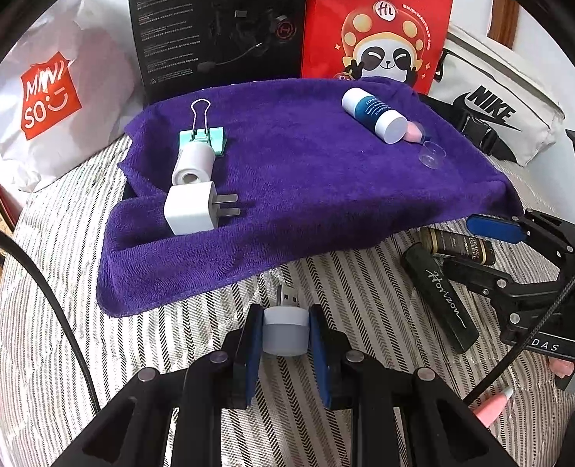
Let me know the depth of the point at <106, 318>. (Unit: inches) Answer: 4.5 inches
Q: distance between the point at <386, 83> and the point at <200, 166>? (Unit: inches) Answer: 11.0 inches
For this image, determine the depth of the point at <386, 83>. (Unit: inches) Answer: 10.3 inches
